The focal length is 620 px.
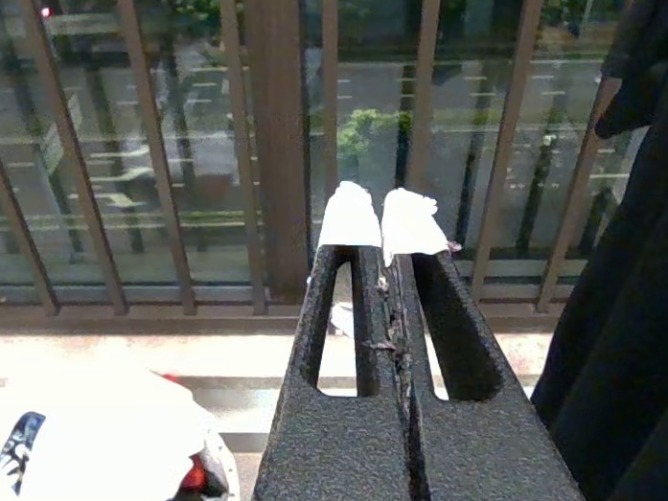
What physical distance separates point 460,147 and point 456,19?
20.7 cm

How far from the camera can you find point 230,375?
1.12 m

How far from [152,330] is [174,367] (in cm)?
9.6

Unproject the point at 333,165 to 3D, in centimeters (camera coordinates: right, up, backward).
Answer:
(-0.2, 13.1, -95.5)

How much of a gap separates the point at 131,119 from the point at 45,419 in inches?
17.51

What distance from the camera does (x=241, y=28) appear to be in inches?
31.48

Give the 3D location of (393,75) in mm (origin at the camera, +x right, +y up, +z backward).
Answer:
(81, 241, -848)

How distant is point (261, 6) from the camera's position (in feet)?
2.53

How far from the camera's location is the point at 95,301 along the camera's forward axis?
1.18 metres

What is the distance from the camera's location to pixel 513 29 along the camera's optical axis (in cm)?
80.5

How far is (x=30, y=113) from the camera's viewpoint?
2.928ft

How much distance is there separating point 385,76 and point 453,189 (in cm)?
23.6

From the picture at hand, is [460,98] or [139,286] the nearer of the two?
[460,98]

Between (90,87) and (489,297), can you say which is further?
(489,297)

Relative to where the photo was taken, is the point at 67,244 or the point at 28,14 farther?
the point at 67,244

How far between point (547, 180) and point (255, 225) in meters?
0.48

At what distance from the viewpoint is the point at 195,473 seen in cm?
91.3

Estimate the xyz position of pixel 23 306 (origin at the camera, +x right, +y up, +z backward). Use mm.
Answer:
(-596, -107, -1182)

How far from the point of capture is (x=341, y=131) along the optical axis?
915 mm

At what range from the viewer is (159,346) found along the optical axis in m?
1.16

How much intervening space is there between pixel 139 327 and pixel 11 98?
48.5 centimetres
